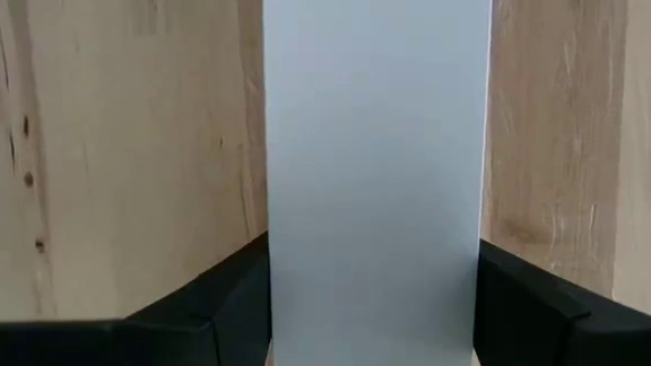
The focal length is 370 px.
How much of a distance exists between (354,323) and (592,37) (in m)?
0.121

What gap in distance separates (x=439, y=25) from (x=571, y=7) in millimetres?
74

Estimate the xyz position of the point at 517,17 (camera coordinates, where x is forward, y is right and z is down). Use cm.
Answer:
(12.1, 6.4, -5.6)

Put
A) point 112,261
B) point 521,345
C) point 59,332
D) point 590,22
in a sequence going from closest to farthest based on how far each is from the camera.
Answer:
point 59,332, point 521,345, point 590,22, point 112,261

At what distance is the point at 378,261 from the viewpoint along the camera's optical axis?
0.279 ft

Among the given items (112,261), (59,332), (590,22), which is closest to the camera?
(59,332)

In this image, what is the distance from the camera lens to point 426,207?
0.083 meters

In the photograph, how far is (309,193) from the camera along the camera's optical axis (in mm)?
84

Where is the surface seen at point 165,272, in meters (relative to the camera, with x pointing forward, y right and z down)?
(0.147, -0.064, 0.036)

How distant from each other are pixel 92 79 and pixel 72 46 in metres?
0.014

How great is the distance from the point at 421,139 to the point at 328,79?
0.081 ft

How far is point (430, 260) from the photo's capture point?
0.277ft

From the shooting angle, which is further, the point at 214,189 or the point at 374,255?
the point at 214,189

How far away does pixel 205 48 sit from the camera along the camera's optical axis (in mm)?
134

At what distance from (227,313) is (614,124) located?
0.136 meters

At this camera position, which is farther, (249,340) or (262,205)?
(262,205)

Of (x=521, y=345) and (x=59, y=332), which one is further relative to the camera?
(x=521, y=345)

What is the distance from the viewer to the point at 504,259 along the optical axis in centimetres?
8.3

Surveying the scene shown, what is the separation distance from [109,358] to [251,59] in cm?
11.5

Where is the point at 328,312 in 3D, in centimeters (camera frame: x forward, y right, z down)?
(8.7, 0.1, 3.1)

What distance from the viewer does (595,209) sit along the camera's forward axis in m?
0.126

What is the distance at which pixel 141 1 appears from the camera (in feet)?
0.440

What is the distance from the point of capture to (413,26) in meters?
0.079
